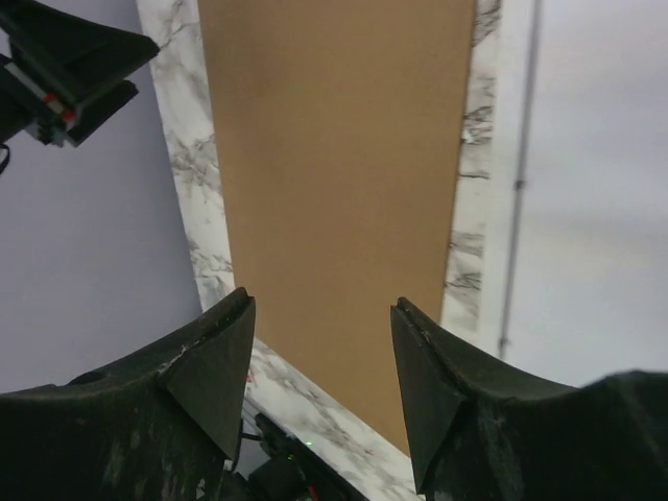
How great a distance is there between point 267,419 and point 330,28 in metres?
0.521

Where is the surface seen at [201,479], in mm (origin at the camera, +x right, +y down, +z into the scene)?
(-33, 55, 99)

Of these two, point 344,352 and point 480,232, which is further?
point 344,352

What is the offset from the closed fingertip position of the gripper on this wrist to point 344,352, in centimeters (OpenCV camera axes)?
(1.3, 7.7, 25.0)

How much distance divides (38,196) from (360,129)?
0.465m

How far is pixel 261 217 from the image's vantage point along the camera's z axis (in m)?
0.439

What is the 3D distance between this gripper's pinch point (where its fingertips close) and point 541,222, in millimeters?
142

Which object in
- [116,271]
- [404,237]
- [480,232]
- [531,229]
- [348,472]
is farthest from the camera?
[116,271]

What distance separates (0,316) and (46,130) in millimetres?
365

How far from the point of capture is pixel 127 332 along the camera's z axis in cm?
64.9

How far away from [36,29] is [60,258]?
381 millimetres

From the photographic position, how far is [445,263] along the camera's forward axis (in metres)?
0.278

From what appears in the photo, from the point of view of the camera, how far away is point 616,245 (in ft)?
0.649

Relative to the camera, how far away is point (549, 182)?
212 mm

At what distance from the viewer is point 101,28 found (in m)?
0.288

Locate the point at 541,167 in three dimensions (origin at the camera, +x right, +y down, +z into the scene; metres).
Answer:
(0.107, -0.045, 0.213)

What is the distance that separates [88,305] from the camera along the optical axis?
59.9cm

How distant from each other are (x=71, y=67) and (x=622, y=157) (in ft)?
1.097

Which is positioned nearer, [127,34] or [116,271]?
[127,34]

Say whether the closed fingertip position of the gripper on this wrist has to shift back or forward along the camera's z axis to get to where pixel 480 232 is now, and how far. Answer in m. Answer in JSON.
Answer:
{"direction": "forward", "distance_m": 0.102}

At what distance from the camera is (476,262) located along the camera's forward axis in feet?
0.851

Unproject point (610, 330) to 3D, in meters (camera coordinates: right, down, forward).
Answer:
(0.143, 0.040, 0.212)

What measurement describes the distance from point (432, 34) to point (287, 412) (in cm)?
47.6

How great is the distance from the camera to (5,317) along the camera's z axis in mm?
535

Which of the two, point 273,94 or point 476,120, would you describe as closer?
point 476,120

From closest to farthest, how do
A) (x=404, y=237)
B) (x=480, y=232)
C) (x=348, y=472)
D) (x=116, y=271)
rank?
(x=480, y=232)
(x=404, y=237)
(x=348, y=472)
(x=116, y=271)

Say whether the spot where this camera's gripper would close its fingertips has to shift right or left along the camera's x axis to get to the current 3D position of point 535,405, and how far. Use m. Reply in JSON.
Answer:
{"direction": "right", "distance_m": 0.028}
